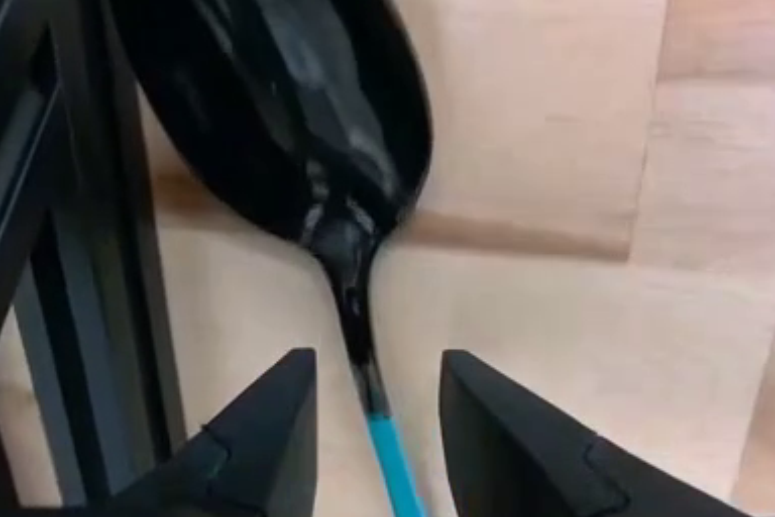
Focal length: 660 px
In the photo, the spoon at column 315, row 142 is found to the left of the gripper.
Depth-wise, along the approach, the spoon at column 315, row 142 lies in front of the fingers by 0.7 centimeters.
